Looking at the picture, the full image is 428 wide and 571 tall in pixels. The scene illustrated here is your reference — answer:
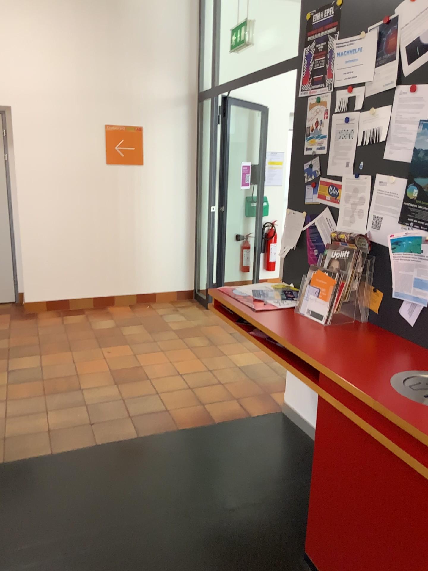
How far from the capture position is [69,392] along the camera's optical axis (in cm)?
332

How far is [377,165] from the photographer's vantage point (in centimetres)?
212

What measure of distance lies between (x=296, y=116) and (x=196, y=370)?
2.07 metres

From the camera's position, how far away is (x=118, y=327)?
15.3 ft

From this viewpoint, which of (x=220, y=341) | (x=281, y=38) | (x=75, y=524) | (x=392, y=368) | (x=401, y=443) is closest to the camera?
(x=401, y=443)

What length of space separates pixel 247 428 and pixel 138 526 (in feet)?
3.32

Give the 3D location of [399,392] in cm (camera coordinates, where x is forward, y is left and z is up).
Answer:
(151, -59, -36)

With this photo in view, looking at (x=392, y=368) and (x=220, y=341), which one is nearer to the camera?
(x=392, y=368)

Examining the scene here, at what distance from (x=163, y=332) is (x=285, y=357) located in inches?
105

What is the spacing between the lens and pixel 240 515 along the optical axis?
220 centimetres

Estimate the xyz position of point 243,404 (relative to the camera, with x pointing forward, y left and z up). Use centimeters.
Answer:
(326, -21, -86)

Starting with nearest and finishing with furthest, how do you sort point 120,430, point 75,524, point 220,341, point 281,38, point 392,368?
point 392,368 < point 75,524 < point 120,430 < point 281,38 < point 220,341

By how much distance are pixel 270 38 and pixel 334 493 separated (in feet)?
10.6

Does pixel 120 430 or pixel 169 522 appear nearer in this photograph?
pixel 169 522

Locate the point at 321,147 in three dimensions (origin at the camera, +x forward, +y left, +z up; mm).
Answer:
(2514, -573, 700)

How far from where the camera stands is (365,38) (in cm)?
214

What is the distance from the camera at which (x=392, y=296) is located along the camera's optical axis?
6.76 ft

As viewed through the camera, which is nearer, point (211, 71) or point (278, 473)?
point (278, 473)

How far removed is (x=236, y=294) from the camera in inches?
105

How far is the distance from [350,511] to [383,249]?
1.06 metres

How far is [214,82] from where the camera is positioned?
4805 mm

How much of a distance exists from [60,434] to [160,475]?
0.72 metres

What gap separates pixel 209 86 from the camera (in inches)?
194
